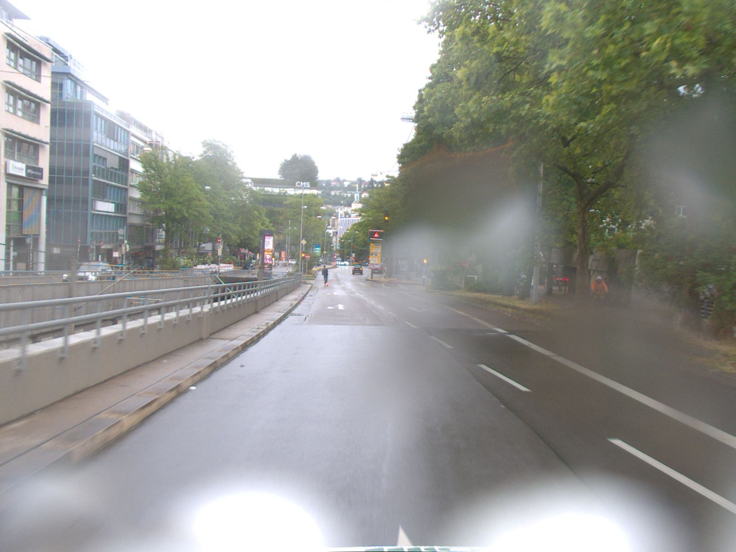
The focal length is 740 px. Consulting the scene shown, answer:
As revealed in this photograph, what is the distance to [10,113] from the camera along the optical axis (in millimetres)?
52317

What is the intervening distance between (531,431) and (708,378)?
566 centimetres

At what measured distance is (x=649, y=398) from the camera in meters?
9.63

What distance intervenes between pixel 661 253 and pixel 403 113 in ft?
59.1

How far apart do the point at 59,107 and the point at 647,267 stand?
6519cm

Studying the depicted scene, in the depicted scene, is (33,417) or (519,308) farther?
(519,308)

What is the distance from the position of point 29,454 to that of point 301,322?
694 inches

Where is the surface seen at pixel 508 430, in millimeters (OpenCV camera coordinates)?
(1392, 1459, 7314)

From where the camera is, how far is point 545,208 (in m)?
36.0

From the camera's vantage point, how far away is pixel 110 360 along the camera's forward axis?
29.9 ft

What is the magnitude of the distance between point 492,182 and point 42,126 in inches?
1587

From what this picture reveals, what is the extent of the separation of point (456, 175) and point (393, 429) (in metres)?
26.4

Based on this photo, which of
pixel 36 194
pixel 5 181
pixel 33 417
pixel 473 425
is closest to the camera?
pixel 33 417

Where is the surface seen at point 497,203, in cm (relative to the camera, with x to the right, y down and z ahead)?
(645, -343, 3687)

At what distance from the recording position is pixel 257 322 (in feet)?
67.6

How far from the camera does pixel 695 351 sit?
14.0 metres

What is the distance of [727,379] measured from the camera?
1132 centimetres

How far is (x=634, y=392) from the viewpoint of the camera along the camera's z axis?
33.3ft

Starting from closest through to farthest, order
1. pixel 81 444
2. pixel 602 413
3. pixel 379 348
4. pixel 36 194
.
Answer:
1. pixel 81 444
2. pixel 602 413
3. pixel 379 348
4. pixel 36 194

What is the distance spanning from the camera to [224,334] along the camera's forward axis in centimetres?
1662

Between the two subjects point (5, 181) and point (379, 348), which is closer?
point (379, 348)

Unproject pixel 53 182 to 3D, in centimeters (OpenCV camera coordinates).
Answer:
(-2984, -844, 7105)

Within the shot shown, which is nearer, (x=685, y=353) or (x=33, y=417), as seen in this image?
(x=33, y=417)
